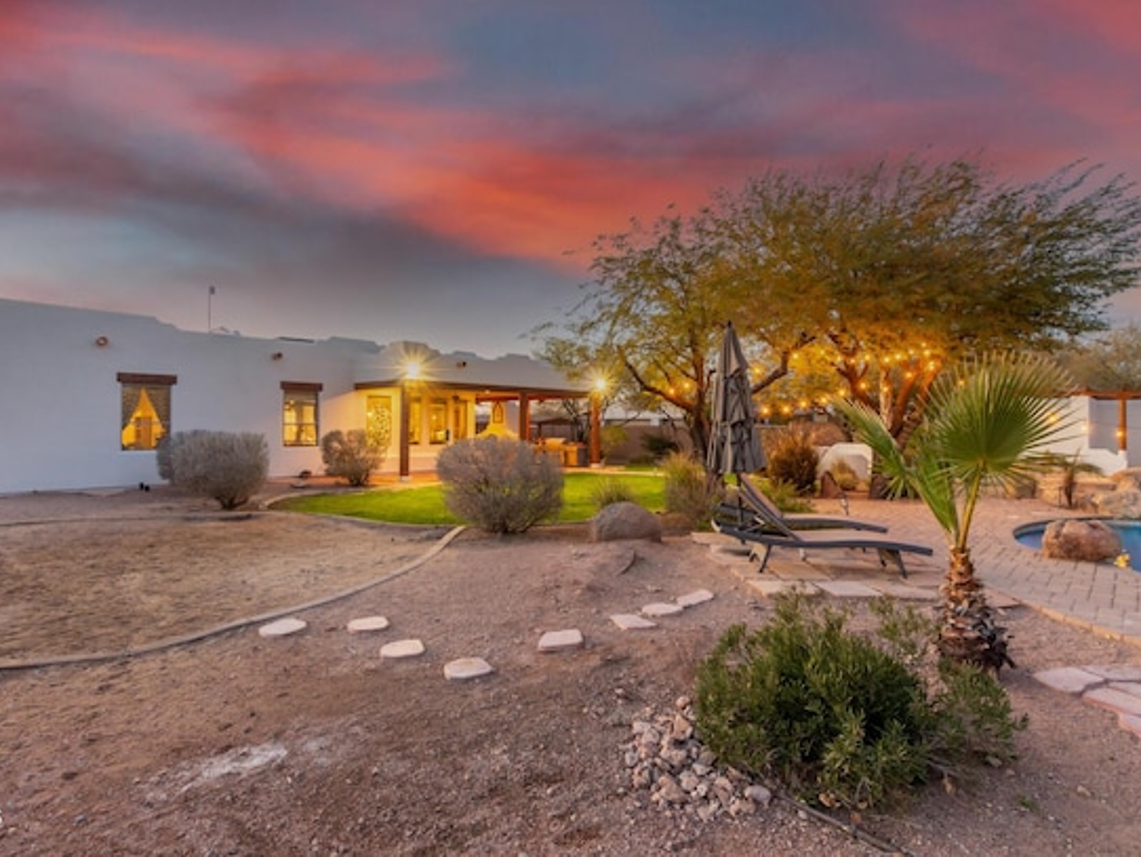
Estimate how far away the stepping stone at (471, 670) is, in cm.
365.6
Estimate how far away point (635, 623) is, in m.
4.414
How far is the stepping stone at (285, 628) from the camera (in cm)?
455.1
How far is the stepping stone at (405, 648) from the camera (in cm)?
404.9
